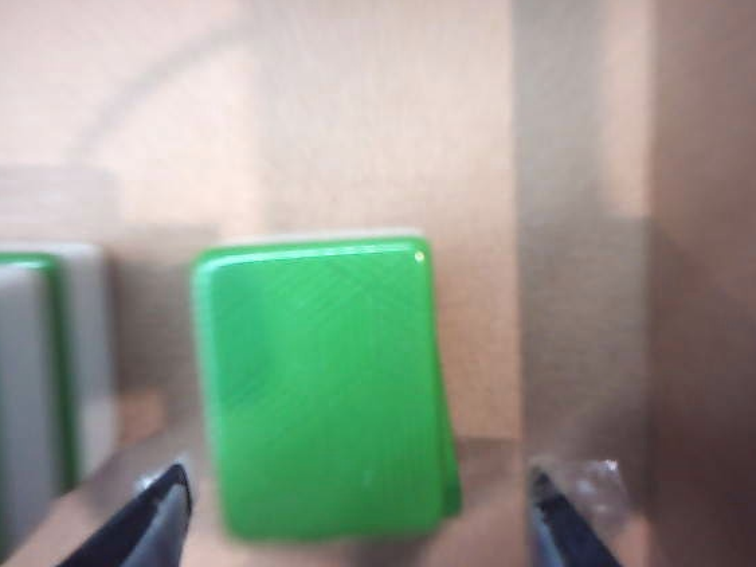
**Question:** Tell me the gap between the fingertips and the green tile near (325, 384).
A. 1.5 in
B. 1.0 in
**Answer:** B

